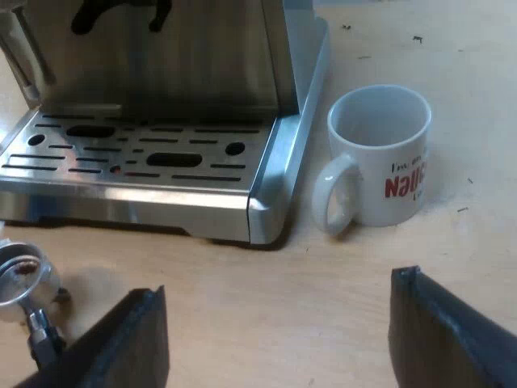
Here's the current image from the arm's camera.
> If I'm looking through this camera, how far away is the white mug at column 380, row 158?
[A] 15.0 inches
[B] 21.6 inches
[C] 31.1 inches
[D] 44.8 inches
A
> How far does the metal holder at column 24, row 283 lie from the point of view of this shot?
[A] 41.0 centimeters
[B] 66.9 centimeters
A
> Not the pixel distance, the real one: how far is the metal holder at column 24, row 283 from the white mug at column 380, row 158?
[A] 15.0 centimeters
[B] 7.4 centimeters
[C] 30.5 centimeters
C
